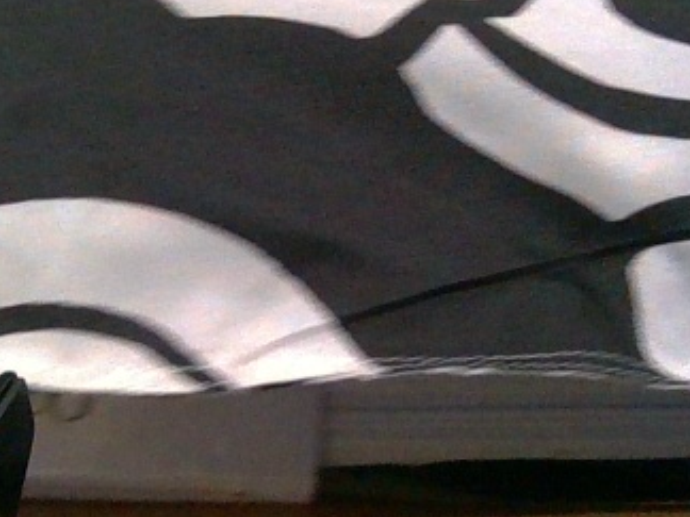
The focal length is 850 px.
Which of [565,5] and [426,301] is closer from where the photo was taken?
[426,301]

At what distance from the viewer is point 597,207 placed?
188 millimetres

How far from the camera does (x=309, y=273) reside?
0.17 meters

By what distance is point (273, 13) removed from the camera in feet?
0.69

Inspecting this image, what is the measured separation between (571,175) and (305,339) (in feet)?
0.23

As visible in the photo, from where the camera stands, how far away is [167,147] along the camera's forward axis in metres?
0.18

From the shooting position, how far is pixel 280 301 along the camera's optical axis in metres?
0.17

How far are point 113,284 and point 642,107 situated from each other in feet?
0.41

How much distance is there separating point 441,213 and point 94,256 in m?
0.07

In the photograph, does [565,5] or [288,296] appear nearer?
[288,296]

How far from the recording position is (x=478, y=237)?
183 mm

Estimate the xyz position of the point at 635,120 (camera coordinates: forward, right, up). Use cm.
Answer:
(19.6, 6.6, 3.2)

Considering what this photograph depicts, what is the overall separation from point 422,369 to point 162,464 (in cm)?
11.1

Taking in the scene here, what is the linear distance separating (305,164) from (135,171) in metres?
0.04

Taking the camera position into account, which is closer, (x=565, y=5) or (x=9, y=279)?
(x=9, y=279)

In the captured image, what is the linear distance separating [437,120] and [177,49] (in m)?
0.06

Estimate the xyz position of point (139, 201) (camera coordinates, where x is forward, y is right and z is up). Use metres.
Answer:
(0.174, -0.043, 0.012)

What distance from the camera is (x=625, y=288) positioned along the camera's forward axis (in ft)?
0.60

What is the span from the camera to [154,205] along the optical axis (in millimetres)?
174

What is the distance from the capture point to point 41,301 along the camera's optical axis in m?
0.17

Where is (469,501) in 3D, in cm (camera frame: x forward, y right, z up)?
(27.7, 4.0, -7.8)
